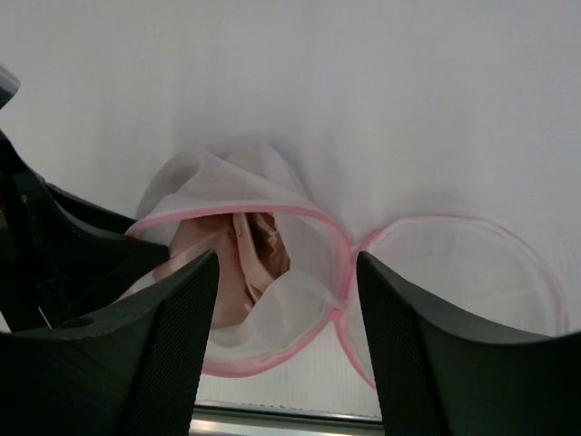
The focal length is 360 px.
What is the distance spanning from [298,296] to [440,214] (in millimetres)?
138

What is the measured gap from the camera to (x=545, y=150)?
28.5 cm

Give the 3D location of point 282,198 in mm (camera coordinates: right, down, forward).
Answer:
(-7, -15, 273)

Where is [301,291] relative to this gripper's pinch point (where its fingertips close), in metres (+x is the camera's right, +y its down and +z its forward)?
(0.010, 0.037, 0.119)

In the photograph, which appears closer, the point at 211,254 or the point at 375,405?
the point at 211,254

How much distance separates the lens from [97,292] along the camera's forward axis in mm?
221

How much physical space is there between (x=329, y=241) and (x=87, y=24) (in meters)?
0.373

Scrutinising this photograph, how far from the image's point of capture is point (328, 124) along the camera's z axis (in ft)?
1.075

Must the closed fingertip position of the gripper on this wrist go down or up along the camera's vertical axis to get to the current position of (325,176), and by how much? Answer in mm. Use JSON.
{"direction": "up", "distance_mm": 55}

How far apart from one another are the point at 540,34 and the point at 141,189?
0.390m

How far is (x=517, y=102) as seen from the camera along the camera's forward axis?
0.294m

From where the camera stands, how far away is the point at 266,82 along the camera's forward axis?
0.346 meters

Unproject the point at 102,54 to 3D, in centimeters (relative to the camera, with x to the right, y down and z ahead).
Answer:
(-21.2, -18.2, 39.4)

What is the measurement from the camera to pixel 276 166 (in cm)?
33.3

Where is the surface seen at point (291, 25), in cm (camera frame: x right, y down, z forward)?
(0.0, -18.8, 34.7)

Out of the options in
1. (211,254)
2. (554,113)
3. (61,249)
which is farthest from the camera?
(554,113)

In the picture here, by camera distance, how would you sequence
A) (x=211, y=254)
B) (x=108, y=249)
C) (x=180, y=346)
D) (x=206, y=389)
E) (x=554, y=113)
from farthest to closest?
(x=206, y=389) > (x=554, y=113) > (x=108, y=249) > (x=211, y=254) > (x=180, y=346)

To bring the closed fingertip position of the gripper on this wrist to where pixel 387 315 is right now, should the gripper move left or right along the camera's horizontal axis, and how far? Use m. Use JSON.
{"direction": "right", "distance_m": 0.031}

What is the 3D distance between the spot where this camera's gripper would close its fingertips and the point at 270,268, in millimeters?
142

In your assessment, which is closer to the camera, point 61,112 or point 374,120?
point 374,120

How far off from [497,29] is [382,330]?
0.314 meters

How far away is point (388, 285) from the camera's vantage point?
10.4cm

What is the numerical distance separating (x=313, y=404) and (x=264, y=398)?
44 mm

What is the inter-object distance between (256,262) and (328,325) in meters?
0.085

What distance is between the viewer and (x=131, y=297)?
95mm

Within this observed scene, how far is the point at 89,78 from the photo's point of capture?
394 millimetres

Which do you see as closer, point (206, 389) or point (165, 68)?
point (206, 389)
